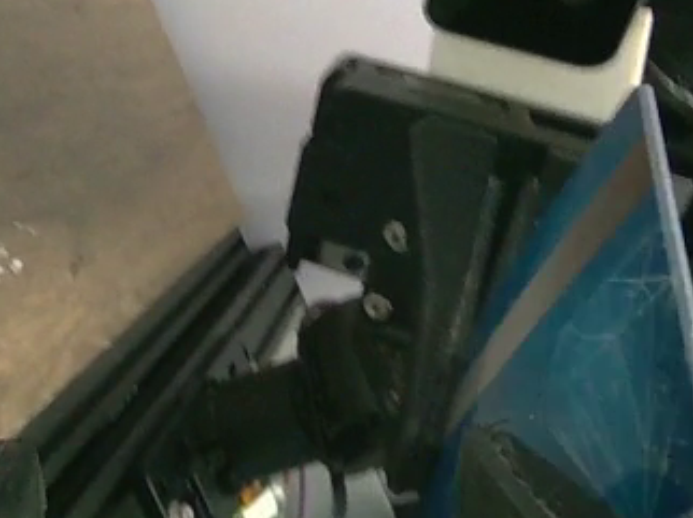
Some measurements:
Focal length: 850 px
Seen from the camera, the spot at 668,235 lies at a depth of 0.09 metres.
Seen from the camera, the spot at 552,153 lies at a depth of 0.19 metres.
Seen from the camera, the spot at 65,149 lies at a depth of 0.47 metres.
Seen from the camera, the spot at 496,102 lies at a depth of 0.21 metres.
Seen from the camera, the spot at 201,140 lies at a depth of 0.70 metres.
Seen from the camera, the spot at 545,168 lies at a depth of 0.19 metres.
